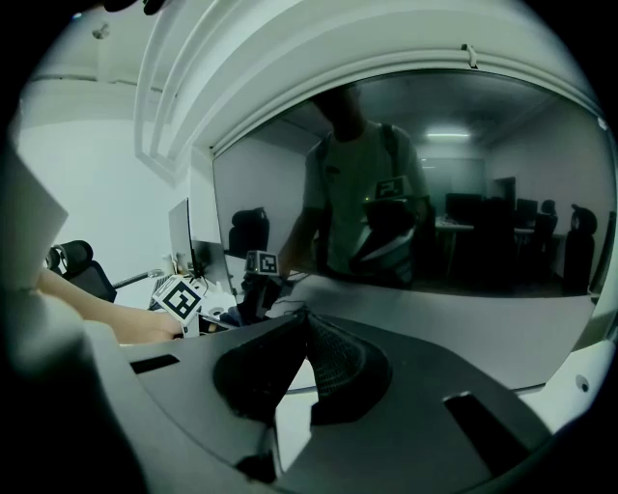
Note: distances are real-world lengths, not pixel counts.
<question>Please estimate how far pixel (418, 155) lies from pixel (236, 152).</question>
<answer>Taking depth into account, pixel (418, 155) and pixel (236, 152) are 9.2 inches apart.</answer>
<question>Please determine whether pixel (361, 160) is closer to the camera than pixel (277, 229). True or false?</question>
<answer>True</answer>
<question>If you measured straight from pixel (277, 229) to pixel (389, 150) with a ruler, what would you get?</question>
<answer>The 3D distance between pixel (277, 229) and pixel (389, 150) comes to 5.6 inches.</answer>
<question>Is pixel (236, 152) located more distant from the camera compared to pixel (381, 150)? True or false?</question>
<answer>True</answer>
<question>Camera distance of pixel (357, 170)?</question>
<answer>Looking through the camera, pixel (357, 170) is about 4.4 inches away.</answer>
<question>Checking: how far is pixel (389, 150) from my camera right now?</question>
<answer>Pixel (389, 150) lies at roughly 3.8 inches from the camera.</answer>
